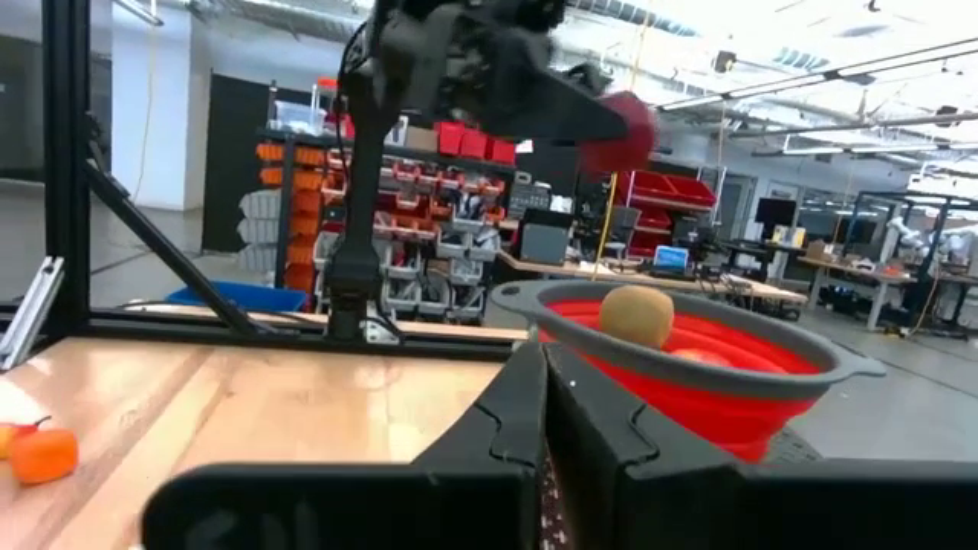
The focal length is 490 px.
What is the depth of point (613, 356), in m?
0.257
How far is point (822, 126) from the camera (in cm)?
550.0
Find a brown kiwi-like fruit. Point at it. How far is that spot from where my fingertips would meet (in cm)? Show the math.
Where the fingertips would meet: pixel (538, 362), depth ≈ 10.9 cm
Brown kiwi-like fruit: pixel (636, 306), depth ≈ 32.8 cm
Ahead = object depth - fingertip depth = 32.8 - 10.9 = 21.9 cm
Right of the fingertips ≈ 8.7 cm
Down from the fingertips ≈ 0.0 cm
Total distance = √(ahead² + right² + down²) = √(21.9² + 8.7² + 0.0²) = 23.6 cm
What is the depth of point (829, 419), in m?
3.119
